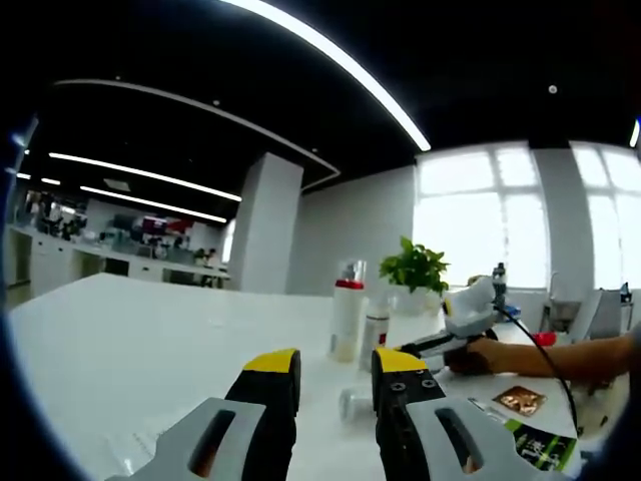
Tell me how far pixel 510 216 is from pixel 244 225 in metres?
3.29

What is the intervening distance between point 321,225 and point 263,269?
1.21m

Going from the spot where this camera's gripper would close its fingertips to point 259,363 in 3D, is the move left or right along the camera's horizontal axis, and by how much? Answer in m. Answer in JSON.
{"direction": "left", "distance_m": 0.030}

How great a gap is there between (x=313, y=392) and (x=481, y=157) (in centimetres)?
282.4

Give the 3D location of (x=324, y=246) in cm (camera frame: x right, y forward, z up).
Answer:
(-10.0, 333.1, 9.9)

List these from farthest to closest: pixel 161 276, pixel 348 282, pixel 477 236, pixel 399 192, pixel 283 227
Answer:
pixel 283 227 → pixel 399 192 → pixel 477 236 → pixel 161 276 → pixel 348 282

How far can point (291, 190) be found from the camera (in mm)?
3133

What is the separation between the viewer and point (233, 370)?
0.710 ft

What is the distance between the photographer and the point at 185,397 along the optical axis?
0.425ft

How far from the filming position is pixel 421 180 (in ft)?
7.97

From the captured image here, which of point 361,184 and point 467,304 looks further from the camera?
point 361,184

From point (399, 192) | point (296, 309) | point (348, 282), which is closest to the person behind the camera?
point (348, 282)

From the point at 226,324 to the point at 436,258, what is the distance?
94.1 centimetres

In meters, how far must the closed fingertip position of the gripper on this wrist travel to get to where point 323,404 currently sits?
0.12

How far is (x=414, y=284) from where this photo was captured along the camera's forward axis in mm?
943

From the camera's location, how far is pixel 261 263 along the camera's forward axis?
9.067 feet

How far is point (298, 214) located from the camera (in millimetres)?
3937

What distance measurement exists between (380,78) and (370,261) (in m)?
2.18

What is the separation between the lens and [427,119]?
1.96 metres

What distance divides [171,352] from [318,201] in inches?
139.97

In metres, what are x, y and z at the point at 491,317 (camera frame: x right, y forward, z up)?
(0.205, 0.204, -0.083)

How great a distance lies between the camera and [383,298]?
29.4cm

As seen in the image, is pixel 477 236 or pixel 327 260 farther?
pixel 327 260

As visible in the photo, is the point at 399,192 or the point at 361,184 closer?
the point at 399,192

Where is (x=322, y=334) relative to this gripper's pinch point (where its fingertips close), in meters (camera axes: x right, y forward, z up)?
(-0.016, 0.332, -0.135)

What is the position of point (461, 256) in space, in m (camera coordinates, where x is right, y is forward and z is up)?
(1.408, 1.978, -0.040)

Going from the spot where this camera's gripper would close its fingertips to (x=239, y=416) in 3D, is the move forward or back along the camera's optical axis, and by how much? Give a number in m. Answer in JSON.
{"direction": "back", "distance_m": 0.076}
